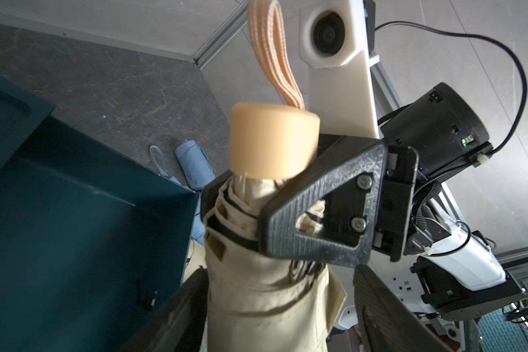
Fingertips to the cream folded umbrella at column 267, row 301, what's the distance? Give it in m. Just the number.
Answer: 0.023
For the TCP to reach the peach handle at column 273, row 143, what translation is needed in the TCP frame? Give it in m.
Answer: left 0.003; up 0.061; forward 0.003
Is the open teal drawer at column 75, row 241 to the gripper's left or to its right?
Answer: left
How far must the jaws travel forward to reach the level of the open teal drawer at column 75, row 241? Give it in m. Just the number.
Answer: 0.069
